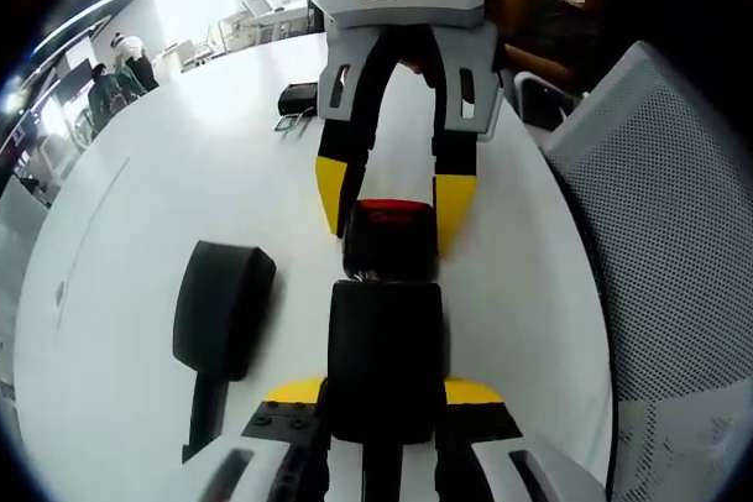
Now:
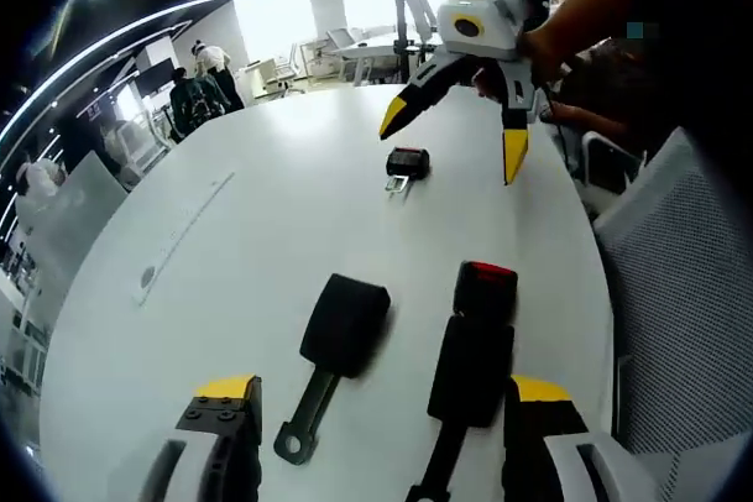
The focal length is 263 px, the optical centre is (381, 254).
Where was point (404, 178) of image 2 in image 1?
[298, 115]
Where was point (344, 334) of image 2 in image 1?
[212, 322]
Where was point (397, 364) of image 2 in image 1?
[295, 353]
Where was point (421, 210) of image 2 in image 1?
[314, 147]
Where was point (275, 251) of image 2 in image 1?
[157, 231]
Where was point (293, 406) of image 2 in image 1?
[190, 422]
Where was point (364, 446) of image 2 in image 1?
hidden
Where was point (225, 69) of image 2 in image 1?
[143, 57]
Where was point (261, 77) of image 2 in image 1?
[178, 60]
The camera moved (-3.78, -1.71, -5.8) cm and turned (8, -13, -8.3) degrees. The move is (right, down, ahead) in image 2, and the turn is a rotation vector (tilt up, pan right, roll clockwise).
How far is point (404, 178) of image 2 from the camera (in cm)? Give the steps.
Match in image 1: (298, 115)
Lens distortion: too large to triangulate
Depth ~ 31.4 cm
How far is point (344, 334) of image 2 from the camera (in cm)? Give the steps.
Match in image 1: (212, 322)
Lens distortion: too large to triangulate
Depth ~ 18.0 cm
